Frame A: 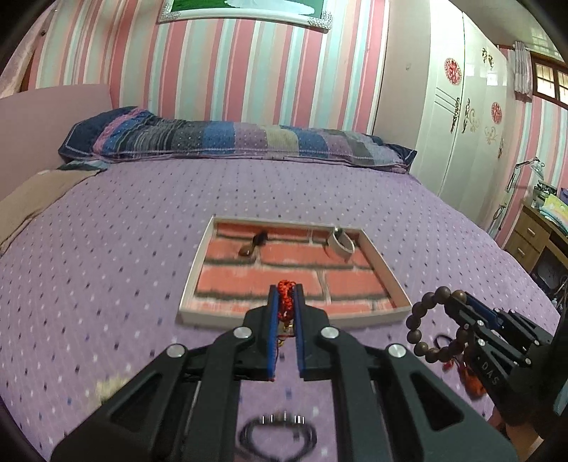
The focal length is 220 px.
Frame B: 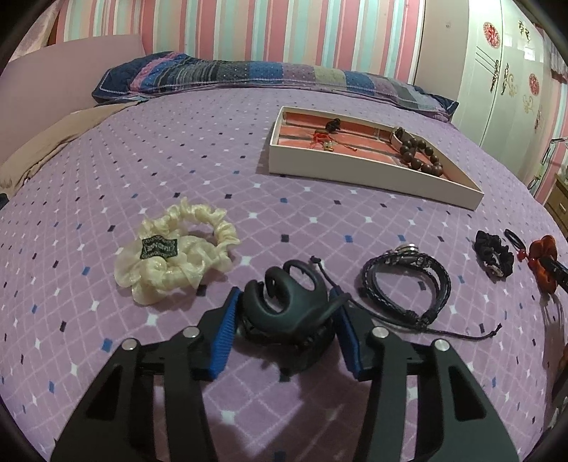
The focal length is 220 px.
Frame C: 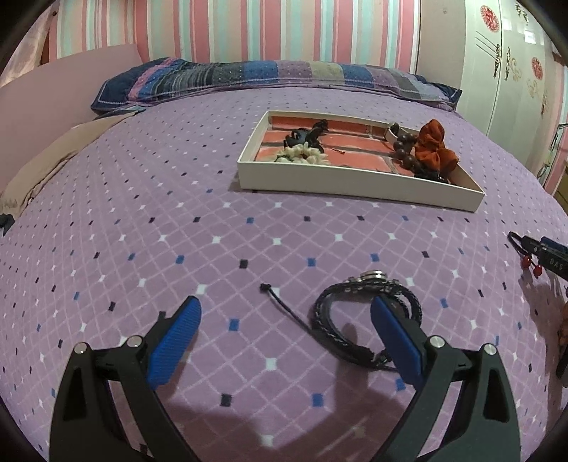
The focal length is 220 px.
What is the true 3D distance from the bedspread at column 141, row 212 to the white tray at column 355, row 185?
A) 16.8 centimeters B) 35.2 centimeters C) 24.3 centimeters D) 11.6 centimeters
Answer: C
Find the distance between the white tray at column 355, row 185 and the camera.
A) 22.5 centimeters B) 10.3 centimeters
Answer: A
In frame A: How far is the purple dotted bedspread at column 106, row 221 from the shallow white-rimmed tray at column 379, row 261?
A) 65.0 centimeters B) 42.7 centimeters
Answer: A
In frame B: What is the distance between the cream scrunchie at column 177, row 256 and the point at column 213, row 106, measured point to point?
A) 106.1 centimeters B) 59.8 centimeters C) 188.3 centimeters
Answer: B
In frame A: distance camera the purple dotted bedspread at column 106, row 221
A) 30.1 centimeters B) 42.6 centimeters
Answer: B
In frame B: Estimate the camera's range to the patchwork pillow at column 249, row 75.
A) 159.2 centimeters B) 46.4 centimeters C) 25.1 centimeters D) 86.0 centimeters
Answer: D
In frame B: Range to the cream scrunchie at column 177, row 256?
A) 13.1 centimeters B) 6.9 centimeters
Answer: A
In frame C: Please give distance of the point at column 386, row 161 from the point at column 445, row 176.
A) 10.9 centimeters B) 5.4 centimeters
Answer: A
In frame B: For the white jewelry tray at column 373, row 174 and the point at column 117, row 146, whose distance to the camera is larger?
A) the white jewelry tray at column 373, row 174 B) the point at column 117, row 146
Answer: B
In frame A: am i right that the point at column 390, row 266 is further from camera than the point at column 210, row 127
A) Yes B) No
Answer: B
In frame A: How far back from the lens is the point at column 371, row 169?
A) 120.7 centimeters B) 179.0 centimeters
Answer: A
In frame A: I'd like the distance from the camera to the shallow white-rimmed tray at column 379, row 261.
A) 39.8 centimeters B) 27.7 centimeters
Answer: A
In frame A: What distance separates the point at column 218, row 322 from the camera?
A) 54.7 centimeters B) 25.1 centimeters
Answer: B
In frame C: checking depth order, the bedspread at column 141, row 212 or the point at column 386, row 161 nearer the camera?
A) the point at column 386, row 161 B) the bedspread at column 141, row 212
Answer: B
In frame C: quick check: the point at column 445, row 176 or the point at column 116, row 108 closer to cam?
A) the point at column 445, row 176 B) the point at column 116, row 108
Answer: A
